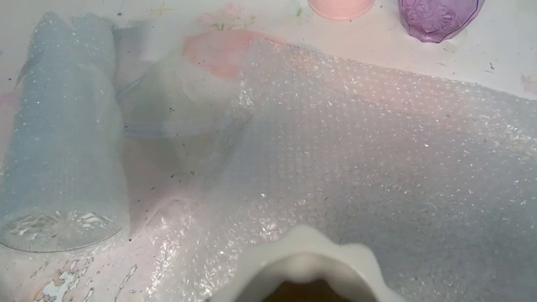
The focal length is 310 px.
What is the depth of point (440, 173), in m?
0.311
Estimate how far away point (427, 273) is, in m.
0.272
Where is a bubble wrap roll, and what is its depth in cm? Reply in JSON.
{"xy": [60, 202], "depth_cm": 24.0}
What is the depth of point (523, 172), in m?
0.306
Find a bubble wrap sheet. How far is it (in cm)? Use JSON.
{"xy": [481, 184], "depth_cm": 30.4}
